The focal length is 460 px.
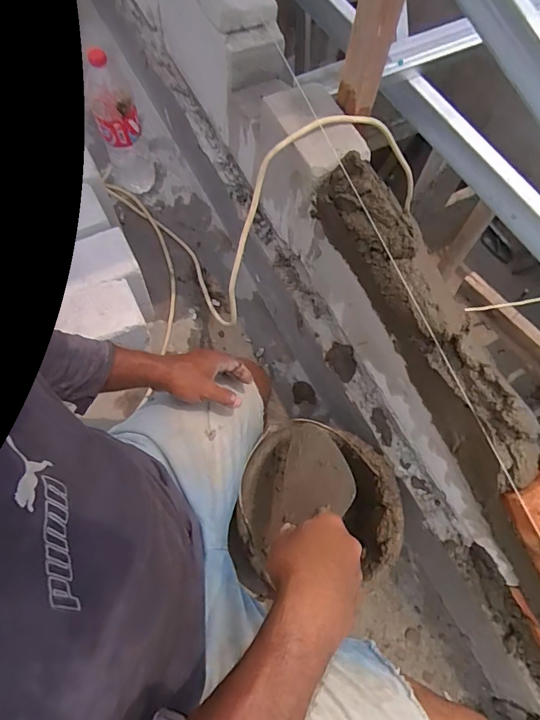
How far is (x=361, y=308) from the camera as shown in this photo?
66.3 cm

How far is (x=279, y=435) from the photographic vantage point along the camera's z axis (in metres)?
0.734

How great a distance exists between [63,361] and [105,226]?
386mm

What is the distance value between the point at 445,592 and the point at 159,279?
0.805 metres

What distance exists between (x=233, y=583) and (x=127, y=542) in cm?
27.7

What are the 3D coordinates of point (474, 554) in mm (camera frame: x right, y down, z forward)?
(283, 270, 637)

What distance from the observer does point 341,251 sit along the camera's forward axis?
64.9 centimetres

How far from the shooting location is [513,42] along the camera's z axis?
2.540ft

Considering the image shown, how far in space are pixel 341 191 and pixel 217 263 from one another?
18.45 inches

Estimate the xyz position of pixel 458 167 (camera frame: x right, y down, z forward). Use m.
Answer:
(0.409, -0.418, 0.999)

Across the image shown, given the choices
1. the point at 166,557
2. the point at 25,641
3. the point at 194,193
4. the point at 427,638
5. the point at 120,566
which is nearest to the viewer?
the point at 25,641

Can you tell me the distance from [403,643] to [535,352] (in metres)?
1.285

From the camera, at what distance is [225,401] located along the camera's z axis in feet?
2.115

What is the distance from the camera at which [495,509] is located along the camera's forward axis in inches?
21.91

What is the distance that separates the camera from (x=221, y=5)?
68.4 centimetres

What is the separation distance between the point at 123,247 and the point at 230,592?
0.578m

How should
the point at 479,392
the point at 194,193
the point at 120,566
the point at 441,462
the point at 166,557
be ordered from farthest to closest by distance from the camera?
the point at 194,193, the point at 441,462, the point at 479,392, the point at 166,557, the point at 120,566

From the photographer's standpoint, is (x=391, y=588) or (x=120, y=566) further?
(x=391, y=588)

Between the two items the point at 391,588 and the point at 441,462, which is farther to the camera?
the point at 391,588

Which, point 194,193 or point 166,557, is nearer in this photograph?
point 166,557

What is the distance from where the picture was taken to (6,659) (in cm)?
19.2

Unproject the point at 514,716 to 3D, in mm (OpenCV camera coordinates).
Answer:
(353, 515, 665)

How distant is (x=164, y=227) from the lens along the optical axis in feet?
3.430
